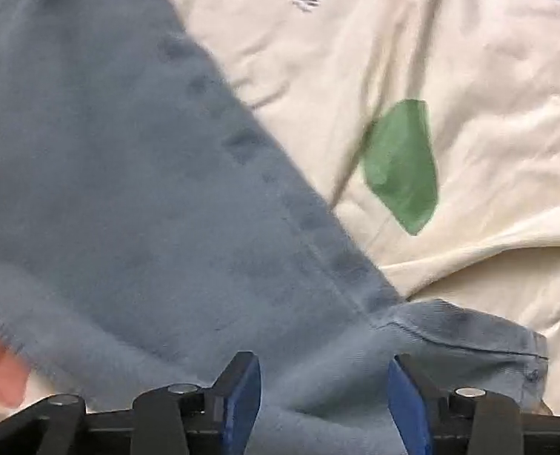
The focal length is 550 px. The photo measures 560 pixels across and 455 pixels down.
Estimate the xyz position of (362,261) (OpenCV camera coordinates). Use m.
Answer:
(0.049, 0.020, 0.329)

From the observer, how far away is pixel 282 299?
0.328m

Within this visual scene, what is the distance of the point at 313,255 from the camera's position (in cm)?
33.1

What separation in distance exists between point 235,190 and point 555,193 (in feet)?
0.673

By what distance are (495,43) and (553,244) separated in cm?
14.4

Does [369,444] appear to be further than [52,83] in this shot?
No

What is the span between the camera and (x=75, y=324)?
336 millimetres

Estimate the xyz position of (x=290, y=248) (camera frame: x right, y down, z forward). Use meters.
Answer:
(0.006, 0.013, 0.334)

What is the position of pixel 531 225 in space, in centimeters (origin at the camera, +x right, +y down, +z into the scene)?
(15.6, -0.2, 31.9)

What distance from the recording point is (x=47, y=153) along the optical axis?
0.359 m

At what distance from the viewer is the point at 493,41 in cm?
34.5

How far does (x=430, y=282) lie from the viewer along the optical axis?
0.323 meters

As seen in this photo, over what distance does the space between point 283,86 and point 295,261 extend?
120 millimetres

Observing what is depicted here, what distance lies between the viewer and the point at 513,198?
32.6 centimetres

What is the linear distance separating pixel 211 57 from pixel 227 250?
5.44 inches

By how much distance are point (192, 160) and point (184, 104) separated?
4.1 centimetres

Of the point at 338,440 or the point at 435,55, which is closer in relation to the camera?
the point at 338,440

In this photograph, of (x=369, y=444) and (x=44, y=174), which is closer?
(x=369, y=444)

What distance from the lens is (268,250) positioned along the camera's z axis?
1.099 feet

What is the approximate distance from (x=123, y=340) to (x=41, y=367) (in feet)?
0.208

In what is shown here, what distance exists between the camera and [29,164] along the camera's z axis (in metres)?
0.358
